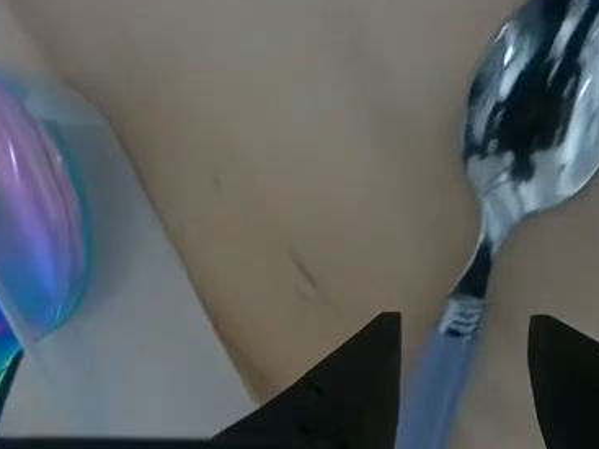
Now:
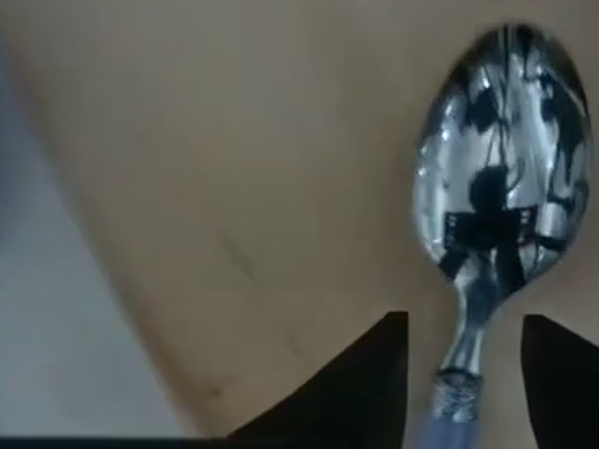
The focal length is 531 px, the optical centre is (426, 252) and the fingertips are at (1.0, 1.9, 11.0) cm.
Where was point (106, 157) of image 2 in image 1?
[200, 201]
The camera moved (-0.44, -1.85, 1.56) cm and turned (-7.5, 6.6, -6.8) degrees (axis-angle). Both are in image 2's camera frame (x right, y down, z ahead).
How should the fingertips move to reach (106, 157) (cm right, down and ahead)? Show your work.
Same point in image 1: (200, 201)
Lens distortion: small
Corrected for the turn = (200, 201) rotated by (7.5, -6.6, 6.8) degrees = (129, 92)
Disparity in y = 92 - 157 = -65 px
Pixels from centre = 92 - 252 = -160 px
Depth = (focal length * move down - pixels from centre * move ahead) / disparity = (531 * (-1.85) - (-160) * 1.56) / (-65) = (-982.35 - (-249.6)) / (-65) = -732.75 / (-65) = 11.3 cm
Right of the camera = (x - centre x) * depth / focal length = (106 - 426) * 11.3 / 531 = -6.8 cm
Down from the camera = (y - centre y) * depth / focal length = (157 - 252) * 11.3 / 531 = -2.0 cm
From the fingertips = (right, down, depth) - fingertips = (-6.8, -2.0, 11.3) - (1.0, 1.9, 11.0) = (-7.8, -3.9, 0.3) cm
Between the fingers? no
